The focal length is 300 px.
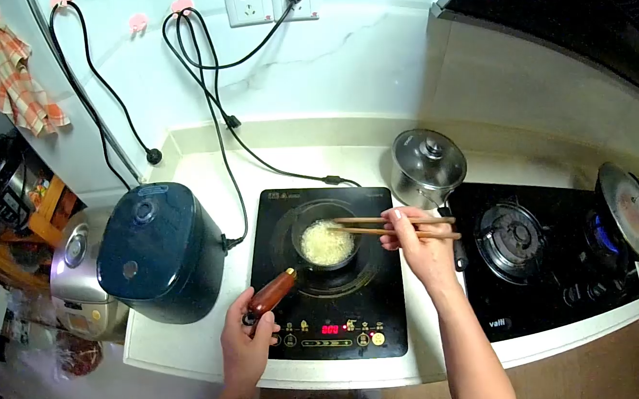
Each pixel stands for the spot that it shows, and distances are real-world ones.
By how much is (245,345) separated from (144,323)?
1.041 feet

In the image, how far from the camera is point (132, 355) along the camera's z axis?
1.576ft

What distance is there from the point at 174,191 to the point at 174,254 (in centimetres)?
12.2

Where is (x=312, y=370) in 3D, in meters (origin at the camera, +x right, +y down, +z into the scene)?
(-0.010, 0.306, 0.469)

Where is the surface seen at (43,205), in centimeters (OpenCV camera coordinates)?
(-68.8, -0.5, 50.0)

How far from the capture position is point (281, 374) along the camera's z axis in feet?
1.53

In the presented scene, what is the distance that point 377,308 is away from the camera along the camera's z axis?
0.48m

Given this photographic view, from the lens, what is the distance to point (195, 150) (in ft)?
2.50

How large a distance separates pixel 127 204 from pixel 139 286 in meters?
0.16

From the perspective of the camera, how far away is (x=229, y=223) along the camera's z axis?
63.1cm

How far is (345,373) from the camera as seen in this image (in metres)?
0.46

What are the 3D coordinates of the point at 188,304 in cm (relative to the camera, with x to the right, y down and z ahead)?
(-22.5, 17.8, 45.1)

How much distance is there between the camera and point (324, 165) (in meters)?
0.72

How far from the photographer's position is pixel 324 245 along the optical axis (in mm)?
537

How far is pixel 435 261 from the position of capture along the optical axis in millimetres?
347
